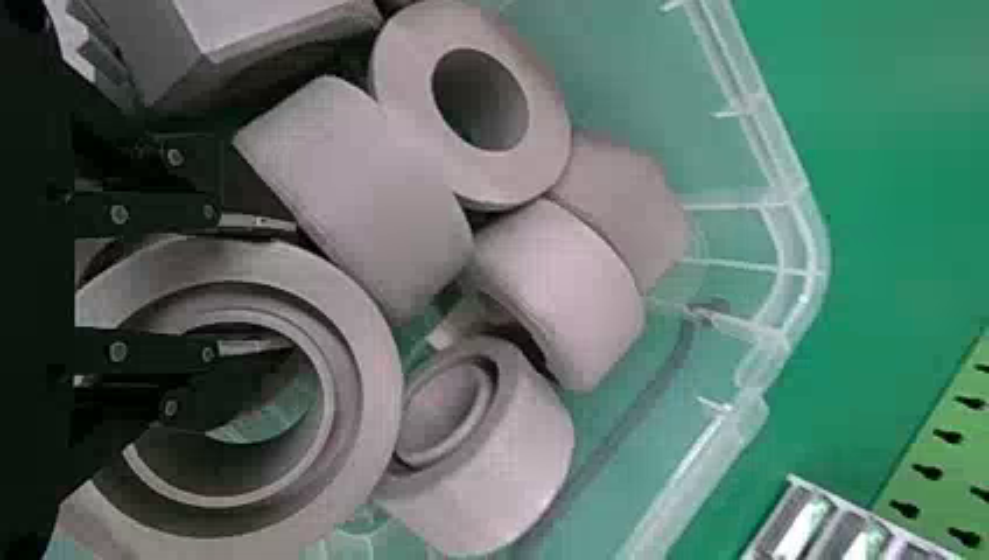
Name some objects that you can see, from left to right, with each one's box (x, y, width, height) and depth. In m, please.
- gray angular part: [89, 0, 291, 112], 0.158 m
- clear plastic bin: [303, 0, 525, 560], 0.207 m
- green perforated board: [875, 331, 114, 229], 0.523 m

